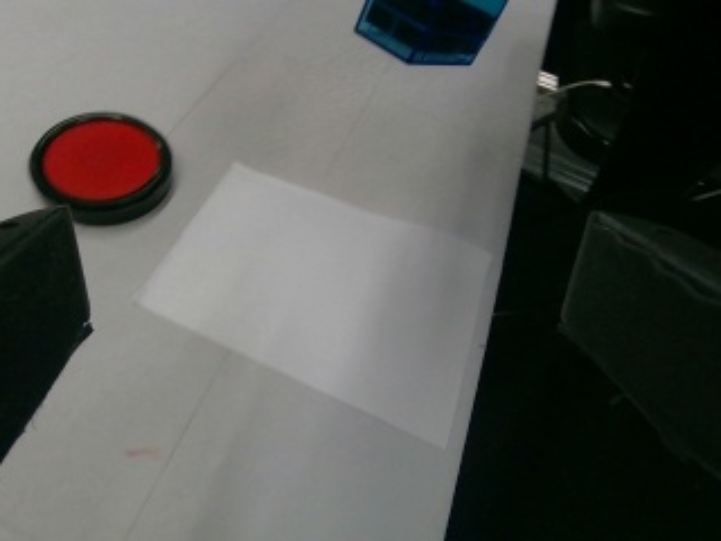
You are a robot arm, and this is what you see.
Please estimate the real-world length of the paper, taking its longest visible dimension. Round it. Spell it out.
six inches
